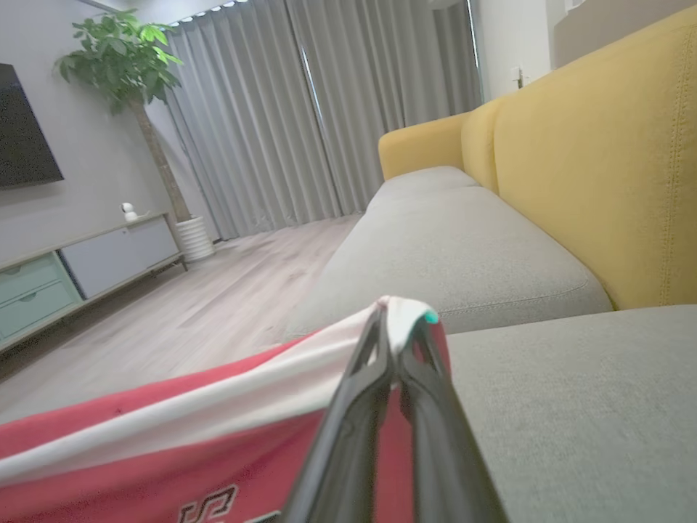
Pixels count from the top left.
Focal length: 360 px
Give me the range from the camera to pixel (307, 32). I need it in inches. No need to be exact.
135
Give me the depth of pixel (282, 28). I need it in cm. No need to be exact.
345
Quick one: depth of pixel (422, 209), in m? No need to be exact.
1.16
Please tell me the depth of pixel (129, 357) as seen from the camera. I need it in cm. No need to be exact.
162
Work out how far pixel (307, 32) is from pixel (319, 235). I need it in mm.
1872
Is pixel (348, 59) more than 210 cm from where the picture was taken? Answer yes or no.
Yes
